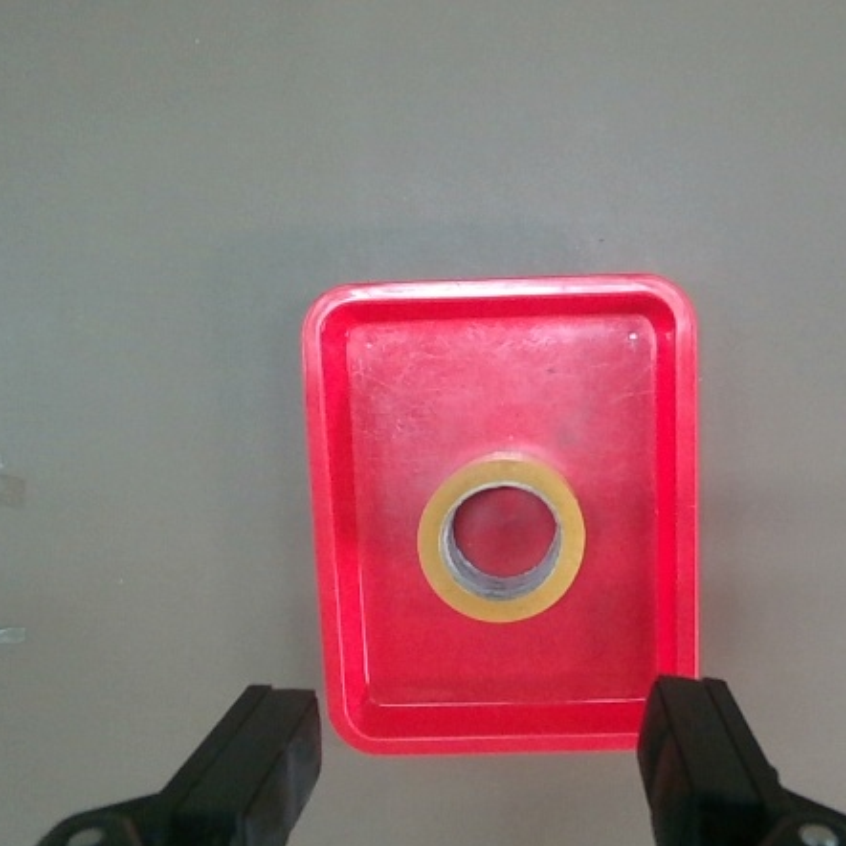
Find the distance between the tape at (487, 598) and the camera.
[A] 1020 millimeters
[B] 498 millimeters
B
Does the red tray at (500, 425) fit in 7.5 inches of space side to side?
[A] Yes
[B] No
B
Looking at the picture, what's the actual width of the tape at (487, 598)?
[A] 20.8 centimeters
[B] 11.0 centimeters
B
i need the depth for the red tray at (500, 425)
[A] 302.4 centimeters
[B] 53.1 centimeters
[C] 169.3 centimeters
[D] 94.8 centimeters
B
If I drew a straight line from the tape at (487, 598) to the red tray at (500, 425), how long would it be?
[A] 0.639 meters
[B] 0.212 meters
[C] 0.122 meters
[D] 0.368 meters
C
